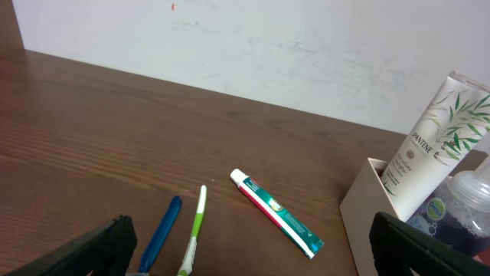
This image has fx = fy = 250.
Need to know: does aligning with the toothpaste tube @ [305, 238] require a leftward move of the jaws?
No
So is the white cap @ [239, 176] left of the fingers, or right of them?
left
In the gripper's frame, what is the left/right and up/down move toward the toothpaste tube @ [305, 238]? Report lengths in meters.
0.068 to the right and 0.158 down
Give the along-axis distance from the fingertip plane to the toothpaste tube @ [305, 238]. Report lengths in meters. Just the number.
0.136
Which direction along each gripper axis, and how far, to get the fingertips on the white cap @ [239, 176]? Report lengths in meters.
0.010 to the left, 0.124 down and 0.212 forward
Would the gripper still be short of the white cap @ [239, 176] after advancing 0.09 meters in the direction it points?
Yes
